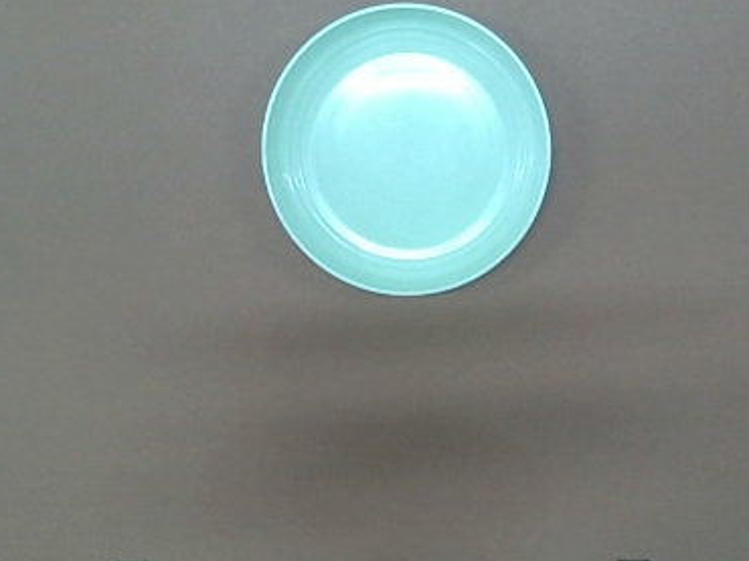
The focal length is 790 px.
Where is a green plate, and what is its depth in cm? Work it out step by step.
Location: (403, 130)
Opposite edges: (406, 5), (406, 294)
Size in pixels = 294 − 5 = 289 px
Real size ≈ 19.6 cm
Distance = focal length × real size ÷ size in pixels = 790 × 19.6 ÷ 289 = 53.6 cm
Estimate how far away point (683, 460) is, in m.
0.599
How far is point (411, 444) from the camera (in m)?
0.599
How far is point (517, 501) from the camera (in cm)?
60.7
